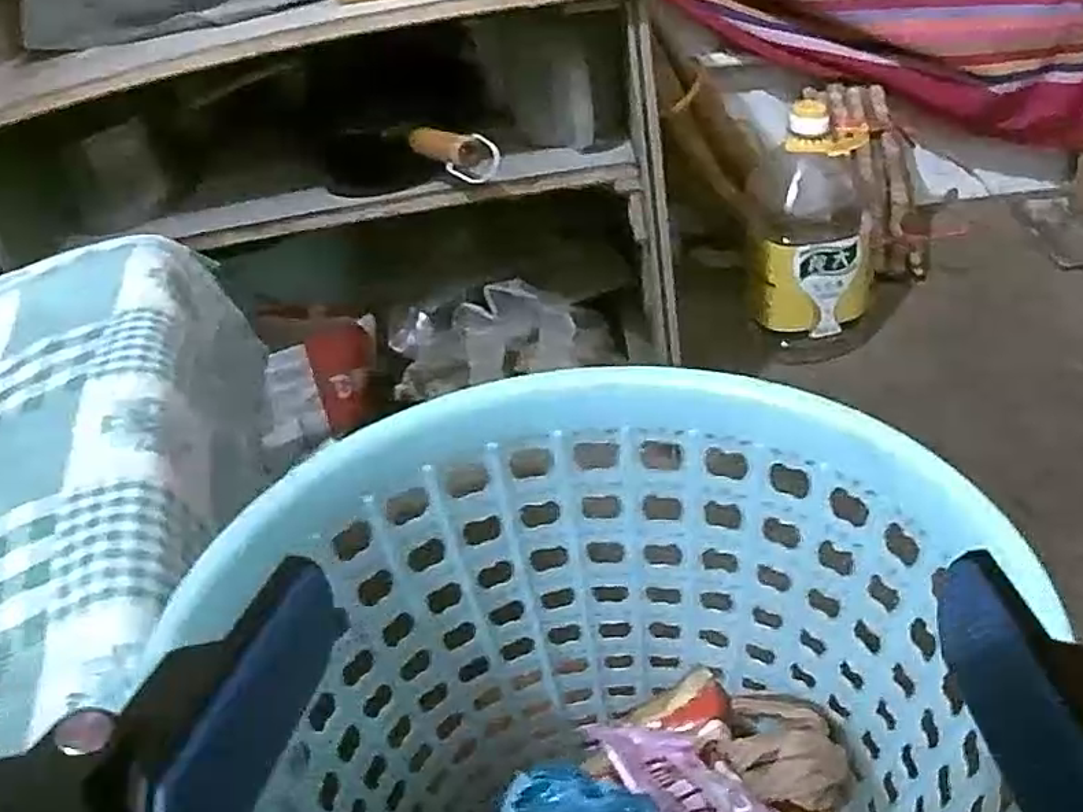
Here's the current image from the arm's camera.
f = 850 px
Operator: In this photo, with respect to the basket at (x=532, y=552), does the oil bottle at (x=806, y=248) appear left or right?
Robot: right
Operator: Depth check: is the basket at (x=532, y=552) closer to or farther from the camera than the oil bottle is? Answer closer or farther.
Robot: closer
Operator: Is the oil bottle narrow enough to fit between the fingers when they open to 10 cm? (Y/N)
Robot: N
Operator: Is the basket at (x=532, y=552) down or up from the oil bottle as it appears in the image?
Robot: down
